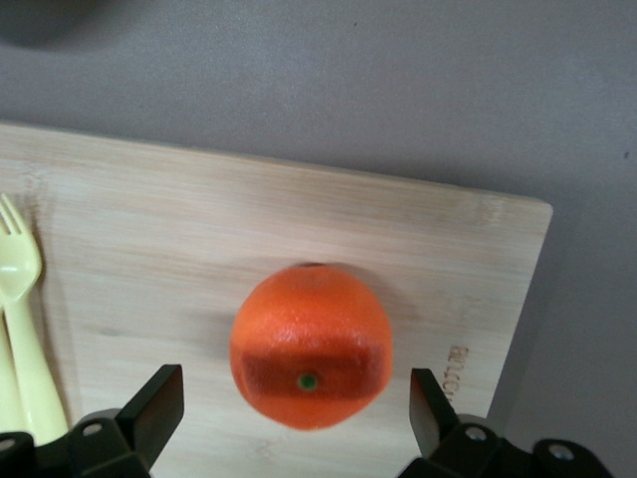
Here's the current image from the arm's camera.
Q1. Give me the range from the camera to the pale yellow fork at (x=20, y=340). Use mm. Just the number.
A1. 214

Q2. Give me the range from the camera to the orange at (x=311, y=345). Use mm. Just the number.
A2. 156

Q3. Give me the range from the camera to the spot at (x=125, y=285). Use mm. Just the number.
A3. 210

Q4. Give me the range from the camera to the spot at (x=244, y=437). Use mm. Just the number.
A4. 238

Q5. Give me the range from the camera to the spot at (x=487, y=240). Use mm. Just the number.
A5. 196

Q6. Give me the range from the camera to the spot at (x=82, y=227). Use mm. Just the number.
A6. 201

